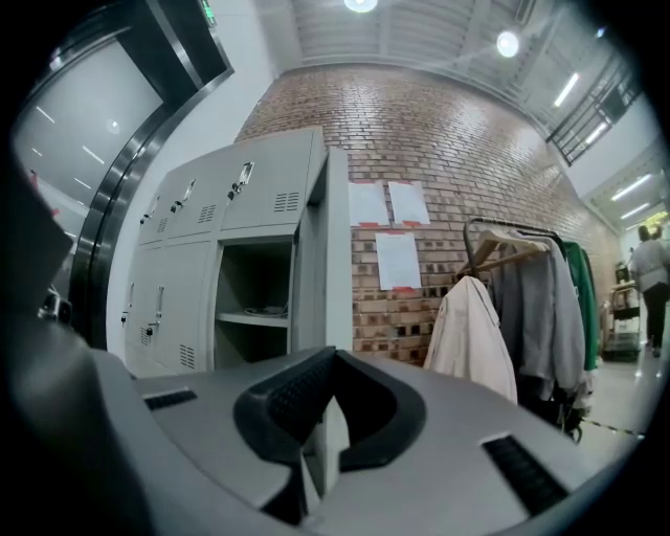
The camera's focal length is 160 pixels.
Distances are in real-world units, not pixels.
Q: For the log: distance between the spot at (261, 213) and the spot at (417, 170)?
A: 1.044 meters.
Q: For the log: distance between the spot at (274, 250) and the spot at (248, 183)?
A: 0.238 meters.
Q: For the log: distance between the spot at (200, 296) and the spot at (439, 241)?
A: 1.063 meters.
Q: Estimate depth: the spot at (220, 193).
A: 0.443 meters.
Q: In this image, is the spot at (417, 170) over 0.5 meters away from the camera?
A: Yes.
